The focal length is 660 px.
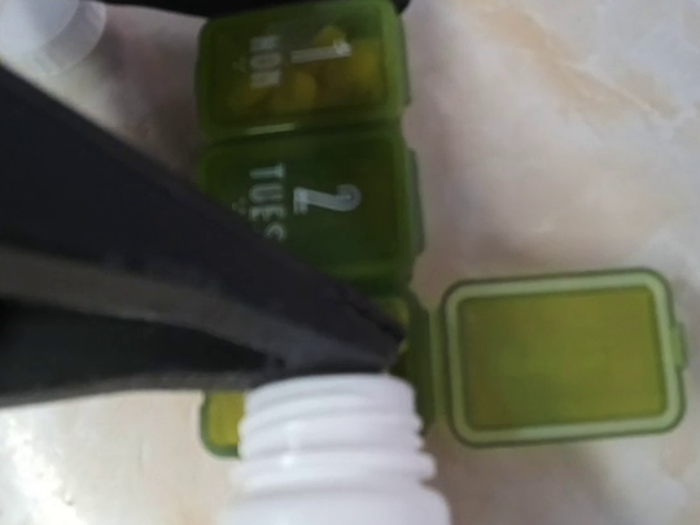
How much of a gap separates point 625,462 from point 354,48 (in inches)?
3.75

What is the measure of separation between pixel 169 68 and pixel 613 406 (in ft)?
0.416

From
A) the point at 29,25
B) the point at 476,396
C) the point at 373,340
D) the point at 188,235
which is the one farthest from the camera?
the point at 29,25

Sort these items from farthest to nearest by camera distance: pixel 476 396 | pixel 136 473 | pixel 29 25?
pixel 29 25 → pixel 136 473 → pixel 476 396

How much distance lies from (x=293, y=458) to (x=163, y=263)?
0.034 metres

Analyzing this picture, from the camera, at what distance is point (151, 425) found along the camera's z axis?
134 mm

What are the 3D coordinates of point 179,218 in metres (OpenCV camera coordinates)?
(-0.017, -0.004, 0.064)

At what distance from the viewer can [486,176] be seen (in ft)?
0.458

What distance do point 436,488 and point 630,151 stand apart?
3.23 inches

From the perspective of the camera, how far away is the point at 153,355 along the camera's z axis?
0.087 metres

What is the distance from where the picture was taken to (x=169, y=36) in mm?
161

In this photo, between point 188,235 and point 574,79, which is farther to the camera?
point 574,79

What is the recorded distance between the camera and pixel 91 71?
0.532 ft

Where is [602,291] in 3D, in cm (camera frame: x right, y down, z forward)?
(4.3, 0.5, 11.0)

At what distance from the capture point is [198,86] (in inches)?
4.99

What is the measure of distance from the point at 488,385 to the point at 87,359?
0.063 m

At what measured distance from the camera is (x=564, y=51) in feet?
0.478

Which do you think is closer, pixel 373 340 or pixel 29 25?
pixel 373 340

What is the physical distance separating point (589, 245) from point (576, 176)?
15 millimetres

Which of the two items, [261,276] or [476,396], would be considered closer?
[261,276]

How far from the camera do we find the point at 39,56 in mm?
166

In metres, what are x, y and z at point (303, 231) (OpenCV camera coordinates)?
(-0.008, -0.005, 0.115)

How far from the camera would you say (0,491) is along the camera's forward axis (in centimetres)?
13.3
